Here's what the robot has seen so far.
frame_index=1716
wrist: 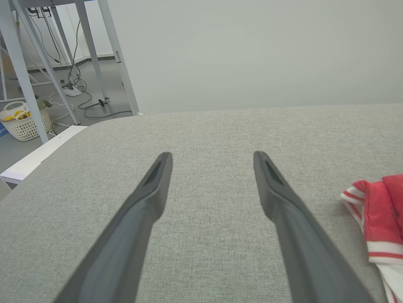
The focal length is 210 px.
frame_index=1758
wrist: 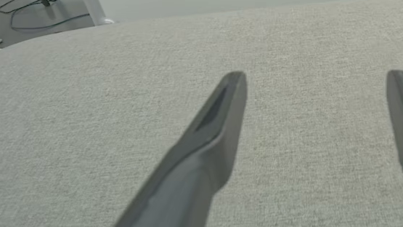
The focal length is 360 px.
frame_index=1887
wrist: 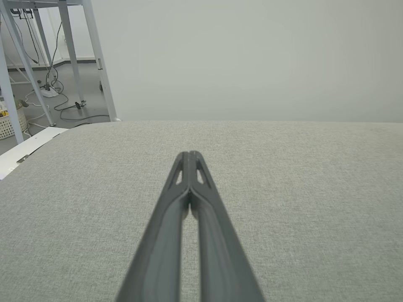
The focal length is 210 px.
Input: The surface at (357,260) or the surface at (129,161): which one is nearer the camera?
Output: the surface at (357,260)
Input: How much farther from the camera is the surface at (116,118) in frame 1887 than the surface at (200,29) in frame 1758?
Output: 36.3 cm
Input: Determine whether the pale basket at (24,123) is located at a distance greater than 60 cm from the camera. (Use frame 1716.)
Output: yes
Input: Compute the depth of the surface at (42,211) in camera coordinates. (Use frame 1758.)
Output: 25.4 cm
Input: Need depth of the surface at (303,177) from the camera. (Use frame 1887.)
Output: 30.5 cm
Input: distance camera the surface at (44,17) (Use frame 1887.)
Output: 209.6 cm
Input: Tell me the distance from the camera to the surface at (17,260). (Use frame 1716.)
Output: 21.3 cm
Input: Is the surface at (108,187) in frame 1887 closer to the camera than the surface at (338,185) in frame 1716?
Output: no
